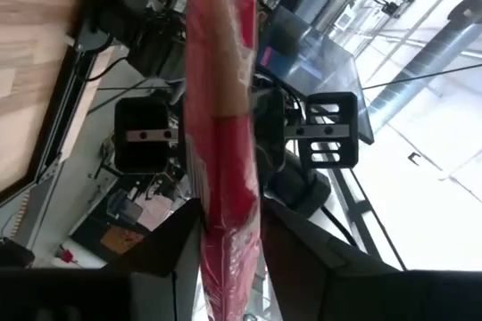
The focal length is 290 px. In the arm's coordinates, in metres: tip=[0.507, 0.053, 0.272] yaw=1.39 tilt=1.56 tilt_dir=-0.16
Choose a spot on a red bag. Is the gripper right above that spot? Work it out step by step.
Red bag: pixel (221, 160)
Spot straight below the gripper: left of the image
Offset right in the image ≈ 0.018 m
Offset up in the image ≈ 0.008 m
Image right, in the arm's axes = (cos(yaw), sin(yaw)) = (cos(1.39), sin(1.39)) = (0.180, 0.984)
Image up, in the arm's axes = (-sin(yaw), cos(yaw)) = (-0.984, 0.180)
Move = offset right · image right + offset up · image up = 0.018 · (0.180, 0.984) + 0.008 · (-0.984, 0.180) = (-0.005, 0.019) m
Goal = tip + move = (0.507, 0.053) + (-0.005, 0.019) = (0.502, 0.072) m
Length of the move = √((-0.005)² + 0.019²) = 0.01965 m
Lined up (within 0.02 m)? 0.01965 < 0.02, so yes
